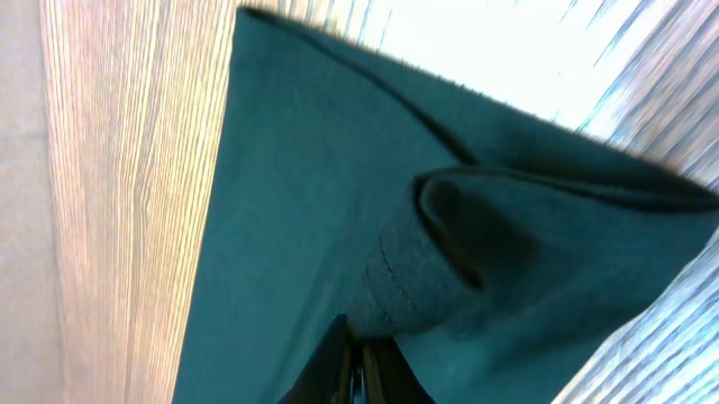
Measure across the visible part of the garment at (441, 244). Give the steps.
Actual span ≈ 23.6 cm
Opposite edges: (210, 206), (669, 282)
Span in the image = sqrt((669 - 210)^2 + (282 - 206)^2) = 465 px
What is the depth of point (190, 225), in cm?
26.5
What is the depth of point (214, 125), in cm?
22.4
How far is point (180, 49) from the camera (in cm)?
22.4
